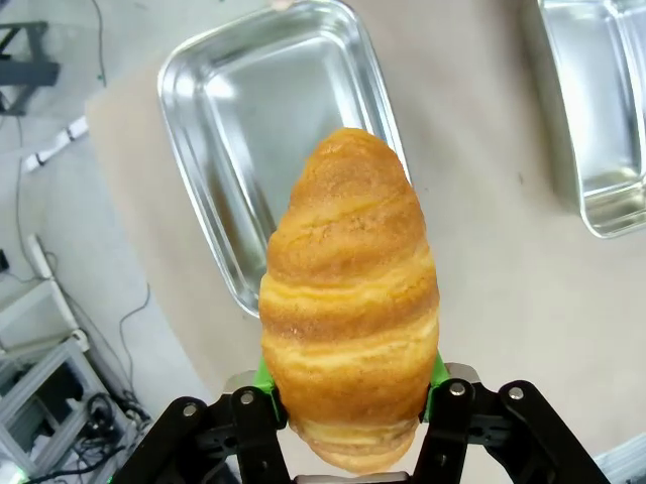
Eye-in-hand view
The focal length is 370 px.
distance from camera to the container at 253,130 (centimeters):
25.2
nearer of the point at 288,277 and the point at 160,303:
point at 288,277
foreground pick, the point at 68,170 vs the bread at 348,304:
bread at 348,304
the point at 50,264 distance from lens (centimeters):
135.1
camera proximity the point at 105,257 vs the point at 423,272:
point at 423,272
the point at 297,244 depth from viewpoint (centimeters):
10.1
